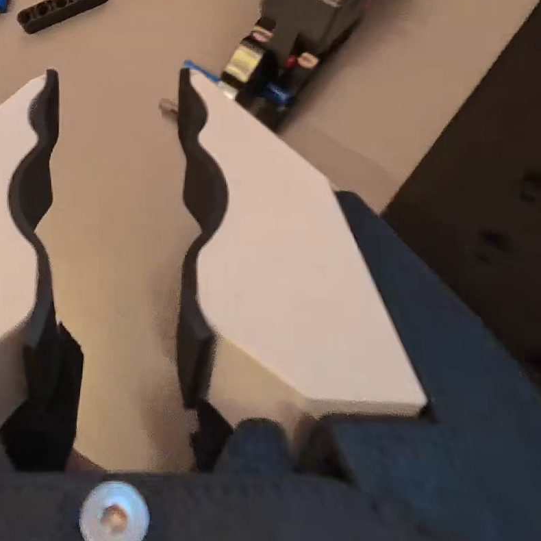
For the spot at x=260, y=226 and the spot at x=115, y=413, whose distance to the camera is larger?

the spot at x=115, y=413

Find the depth of the spot at x=27, y=10. [cm]

19.0 cm

Compared with the spot at x=303, y=64, is the spot at x=385, y=229 closer to the camera?

yes

I'd like the distance from the camera to the spot at x=507, y=37. [cm]

20.4 cm

At what distance from the camera does the spot at x=167, y=0 appear? [cm]

20.1 cm

How far do you reckon the spot at x=27, y=10 is from the spot at x=507, y=37? [cm]

17.7 cm

